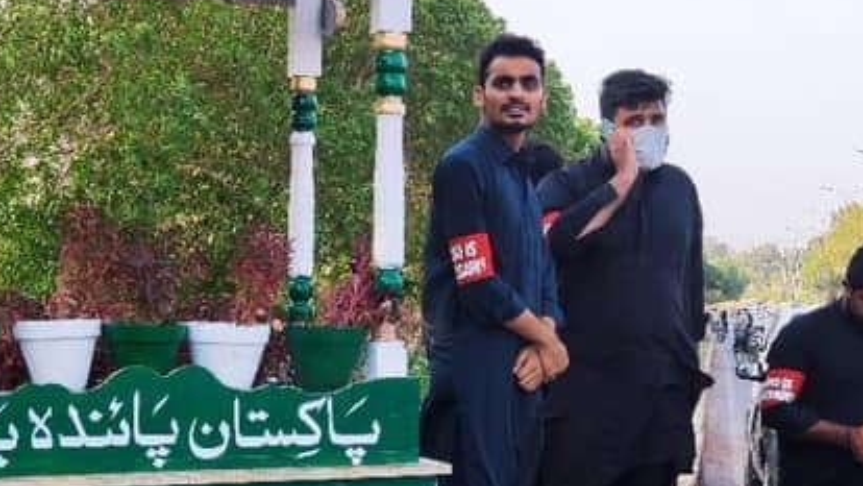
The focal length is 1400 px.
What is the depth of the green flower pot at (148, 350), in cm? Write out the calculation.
Endpoints: (104, 346), (185, 348)
Real span ≈ 19.8 cm
Span in the image = √((185 − 104)² + (348 − 346)²) = 81 px
Distance from the camera = focal length × real span / span in the image = 1400 × 19.8 / 81 = 342.2 cm
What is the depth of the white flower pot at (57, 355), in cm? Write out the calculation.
Endpoints: (12, 332), (101, 332)
Real span ≈ 21.0 cm
Span in the image = 101 − 12 = 89 px
Distance from the camera = focal length × real span / span in the image = 1400 × 21.0 / 89 = 330.3 cm
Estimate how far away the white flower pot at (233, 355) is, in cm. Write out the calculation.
Endpoints: (186, 342), (269, 342)
Real span ≈ 20.7 cm
Span in the image = 269 − 186 = 83 px
Distance from the camera = focal length × real span / span in the image = 1400 × 20.7 / 83 = 349.2 cm
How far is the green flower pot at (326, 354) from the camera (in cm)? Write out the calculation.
Endpoints: (288, 351), (364, 351)
Real span ≈ 19.8 cm
Span in the image = 364 − 288 = 76 px
Distance from the camera = focal length × real span / span in the image = 1400 × 19.8 / 76 = 364.7 cm
